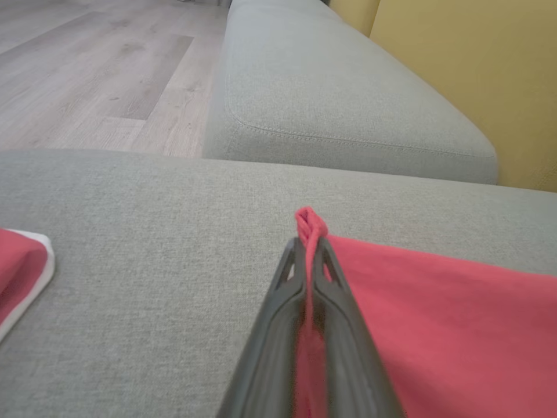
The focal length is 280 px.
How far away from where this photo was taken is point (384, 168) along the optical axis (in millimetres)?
468

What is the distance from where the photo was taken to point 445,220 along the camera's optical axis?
0.250 metres

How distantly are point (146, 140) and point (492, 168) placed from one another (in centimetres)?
97.5

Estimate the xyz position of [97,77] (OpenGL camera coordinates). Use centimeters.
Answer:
(-76.3, 55.5, -126.9)

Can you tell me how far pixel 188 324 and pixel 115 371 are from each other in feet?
0.122

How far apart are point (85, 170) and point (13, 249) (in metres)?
0.117

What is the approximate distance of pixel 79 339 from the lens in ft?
0.467

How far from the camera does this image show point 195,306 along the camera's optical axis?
16.1 cm

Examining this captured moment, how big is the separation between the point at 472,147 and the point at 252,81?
1.402 ft

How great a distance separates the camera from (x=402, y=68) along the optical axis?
79.3 cm

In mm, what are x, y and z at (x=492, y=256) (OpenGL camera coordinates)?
(179, -39, -217)

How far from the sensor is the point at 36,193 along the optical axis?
0.222 m

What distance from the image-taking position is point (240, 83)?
524mm

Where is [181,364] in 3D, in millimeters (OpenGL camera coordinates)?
(-47, -75, -137)

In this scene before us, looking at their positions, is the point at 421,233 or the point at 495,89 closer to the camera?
the point at 421,233

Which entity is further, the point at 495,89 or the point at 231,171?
the point at 495,89

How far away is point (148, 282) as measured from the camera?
0.558 feet

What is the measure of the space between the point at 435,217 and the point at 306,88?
34.8cm

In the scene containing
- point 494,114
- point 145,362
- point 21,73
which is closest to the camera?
point 145,362

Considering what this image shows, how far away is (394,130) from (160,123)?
2.869 ft

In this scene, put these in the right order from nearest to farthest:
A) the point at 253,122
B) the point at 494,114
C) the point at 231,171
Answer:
1. the point at 231,171
2. the point at 253,122
3. the point at 494,114

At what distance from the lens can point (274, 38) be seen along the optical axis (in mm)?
742

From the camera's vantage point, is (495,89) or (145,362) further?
(495,89)
